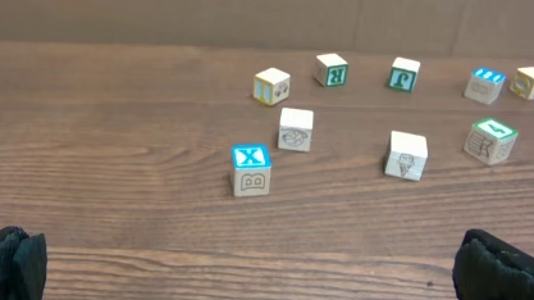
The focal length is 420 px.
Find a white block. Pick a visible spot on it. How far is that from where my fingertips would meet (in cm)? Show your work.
Where the fingertips would meet: pixel (231, 252), depth: about 9.5 cm
White block: pixel (295, 118), depth: about 39.8 cm
Forward = object depth - fingertip depth = 39.8 - 9.5 = 30.3 cm
Right of the fingertips: about 5.7 cm
Down from the fingertips: about -2.1 cm
Straight-line distance = sqrt(forward^2 + right^2 + down^2) = sqrt(30.3^2 + 5.7^2 + (-2.1)^2) = 30.9 cm
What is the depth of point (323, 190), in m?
0.356
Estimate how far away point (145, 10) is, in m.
0.615
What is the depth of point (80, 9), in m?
0.622
